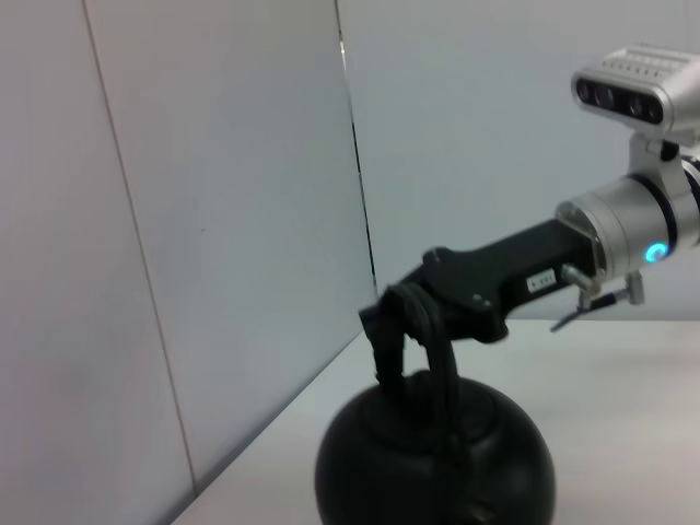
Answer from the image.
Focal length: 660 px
Q: From the camera, how far is pixel <564, 138>?
[A] 75.3 centimetres
[B] 164.0 centimetres
[C] 34.5 centimetres
[D] 15.9 centimetres
A: [A]
Q: Tell me which of pixel <263, 107> and pixel <400, 77> is more distant from the lens.
[A] pixel <400, 77>
[B] pixel <263, 107>
A: [A]
Q: Say how far pixel <383, 39> is from pixel <660, 33>.
[A] 21.0 centimetres
[B] 42.3 centimetres
[C] 29.8 centimetres
[D] 60.0 centimetres
A: [C]
Q: Does pixel <190, 217> lie farther from the camera than pixel <660, 33>?
[A] No
[B] Yes
A: [A]
